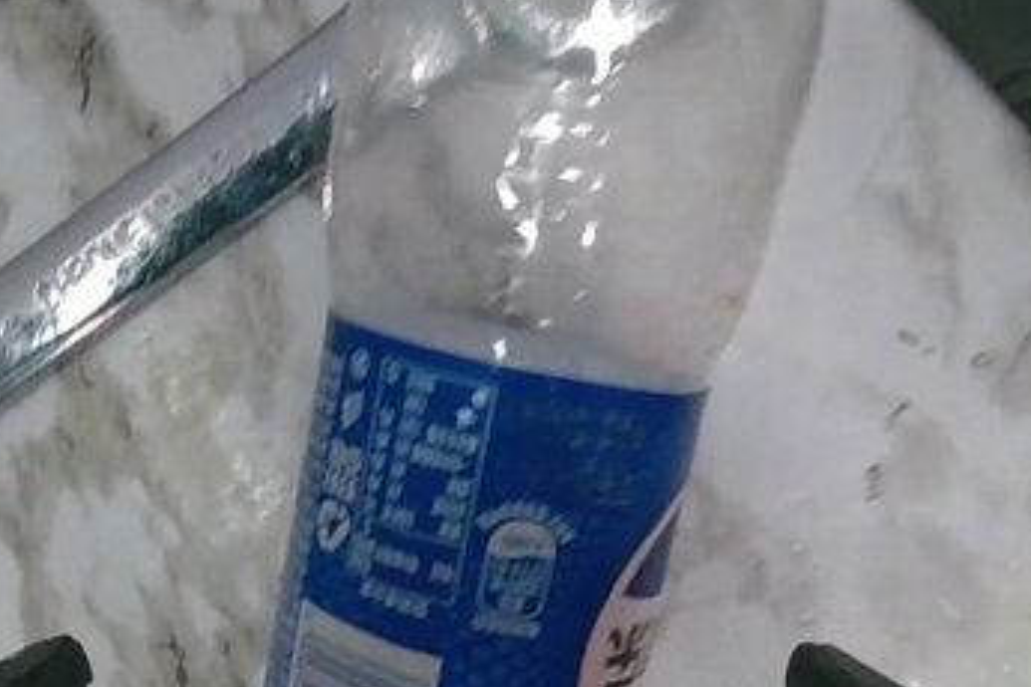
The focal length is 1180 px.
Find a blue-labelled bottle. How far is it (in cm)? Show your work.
Position in the image: (482, 82)
Opposite edges: (304, 469), (667, 558)
Apparent span = √((667 - 304)² + (558 - 469)²) = 374 px
Actual span ≈ 5.2 cm
Depth = focal length × actual span / apparent span = 1180 × 5.2 / 374 = 16.4 cm
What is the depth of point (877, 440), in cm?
21.0
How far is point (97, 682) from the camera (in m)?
0.225
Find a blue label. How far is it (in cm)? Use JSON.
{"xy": [488, 509], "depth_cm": 15.1}
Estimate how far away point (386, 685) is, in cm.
15.9
